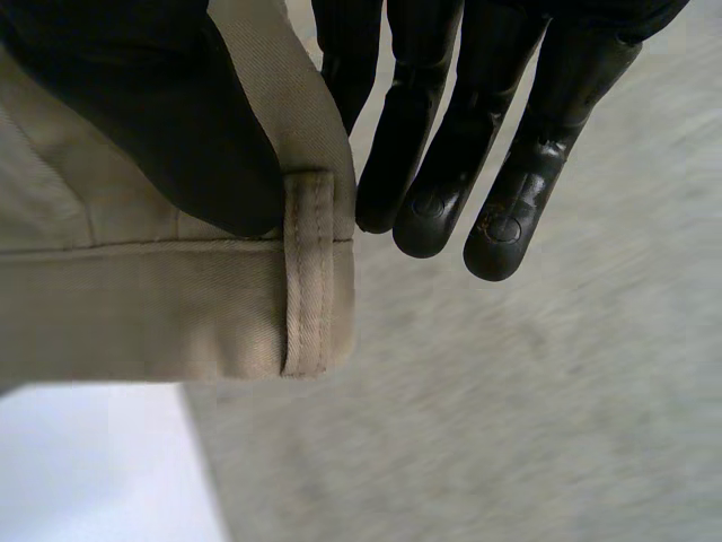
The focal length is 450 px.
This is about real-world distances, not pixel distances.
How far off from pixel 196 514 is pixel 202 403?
6.51 inches

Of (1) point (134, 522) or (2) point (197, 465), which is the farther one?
(2) point (197, 465)

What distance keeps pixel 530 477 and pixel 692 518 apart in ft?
0.680

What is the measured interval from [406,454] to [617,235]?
456 millimetres

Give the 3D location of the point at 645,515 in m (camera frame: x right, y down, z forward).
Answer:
(0.394, 0.338, 0.601)

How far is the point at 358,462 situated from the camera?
26.77 inches

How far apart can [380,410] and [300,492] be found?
18.0 cm

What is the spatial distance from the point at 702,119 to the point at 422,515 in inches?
28.58

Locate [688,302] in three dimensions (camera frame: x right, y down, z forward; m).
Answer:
(0.475, 0.050, 0.630)

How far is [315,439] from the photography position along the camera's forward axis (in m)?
0.697

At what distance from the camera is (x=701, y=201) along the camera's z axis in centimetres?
64.7

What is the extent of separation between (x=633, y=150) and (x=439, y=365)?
0.443 m

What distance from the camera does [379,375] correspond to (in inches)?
27.31

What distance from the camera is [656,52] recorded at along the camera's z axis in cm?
69.1

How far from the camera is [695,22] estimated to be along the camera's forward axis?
68.6cm

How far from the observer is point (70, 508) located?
1.523 ft

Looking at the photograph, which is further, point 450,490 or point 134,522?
point 450,490

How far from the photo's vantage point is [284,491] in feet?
2.276

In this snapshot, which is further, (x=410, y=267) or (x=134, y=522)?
(x=410, y=267)

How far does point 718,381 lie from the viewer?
2.000 ft

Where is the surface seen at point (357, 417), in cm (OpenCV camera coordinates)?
(0.0, 23.3, 69.1)
